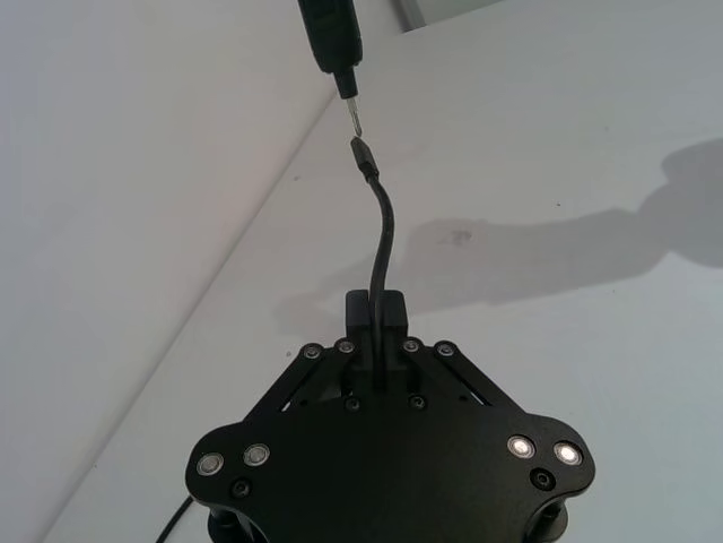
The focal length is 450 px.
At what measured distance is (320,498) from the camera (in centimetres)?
9.5

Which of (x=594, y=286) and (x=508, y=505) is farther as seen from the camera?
(x=594, y=286)

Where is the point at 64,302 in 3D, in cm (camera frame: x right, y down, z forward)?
(-28.8, 2.8, 43.0)

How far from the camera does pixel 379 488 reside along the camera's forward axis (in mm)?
96

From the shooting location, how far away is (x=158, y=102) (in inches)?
21.29

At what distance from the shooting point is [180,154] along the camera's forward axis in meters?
0.567

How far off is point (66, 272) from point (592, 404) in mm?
469

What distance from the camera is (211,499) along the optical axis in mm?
95

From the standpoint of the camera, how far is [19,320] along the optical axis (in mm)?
394

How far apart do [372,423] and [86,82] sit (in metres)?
0.525

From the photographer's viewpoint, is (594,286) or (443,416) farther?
(594,286)

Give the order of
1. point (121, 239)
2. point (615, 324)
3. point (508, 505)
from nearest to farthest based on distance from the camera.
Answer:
1. point (508, 505)
2. point (615, 324)
3. point (121, 239)

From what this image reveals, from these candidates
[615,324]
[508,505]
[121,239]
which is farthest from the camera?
[121,239]

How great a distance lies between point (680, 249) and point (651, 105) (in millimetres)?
195

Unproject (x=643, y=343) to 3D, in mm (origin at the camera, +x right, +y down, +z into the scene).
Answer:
(188, 46, 292)

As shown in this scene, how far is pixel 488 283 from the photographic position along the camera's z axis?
370 mm

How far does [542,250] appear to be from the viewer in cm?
37.3

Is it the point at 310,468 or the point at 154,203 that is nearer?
the point at 310,468

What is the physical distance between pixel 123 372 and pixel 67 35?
356 mm

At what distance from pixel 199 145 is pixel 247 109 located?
111 millimetres

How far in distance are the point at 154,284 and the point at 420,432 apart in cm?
48.7

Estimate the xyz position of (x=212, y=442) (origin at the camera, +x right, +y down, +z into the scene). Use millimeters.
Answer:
(-35, 41, 106)

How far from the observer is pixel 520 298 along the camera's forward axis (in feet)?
1.147
